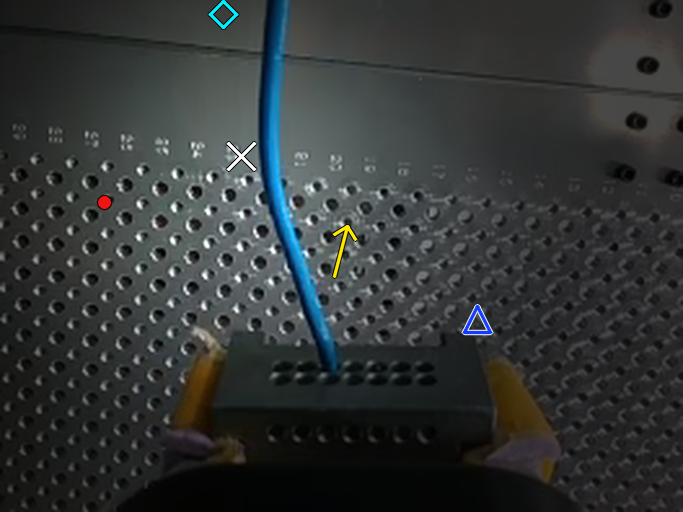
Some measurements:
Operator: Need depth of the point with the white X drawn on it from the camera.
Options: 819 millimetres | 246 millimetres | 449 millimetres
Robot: 449 millimetres
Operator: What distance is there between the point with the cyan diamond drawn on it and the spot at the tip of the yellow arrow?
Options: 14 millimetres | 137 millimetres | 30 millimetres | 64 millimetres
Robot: 137 millimetres
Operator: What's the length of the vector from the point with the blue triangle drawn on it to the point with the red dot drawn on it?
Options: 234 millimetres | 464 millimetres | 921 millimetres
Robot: 234 millimetres
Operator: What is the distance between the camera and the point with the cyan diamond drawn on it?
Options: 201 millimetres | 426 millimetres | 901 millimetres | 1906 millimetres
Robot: 426 millimetres
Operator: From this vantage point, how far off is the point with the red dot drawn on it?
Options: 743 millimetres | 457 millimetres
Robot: 457 millimetres
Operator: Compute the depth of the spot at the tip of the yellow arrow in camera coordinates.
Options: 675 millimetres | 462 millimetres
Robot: 462 millimetres
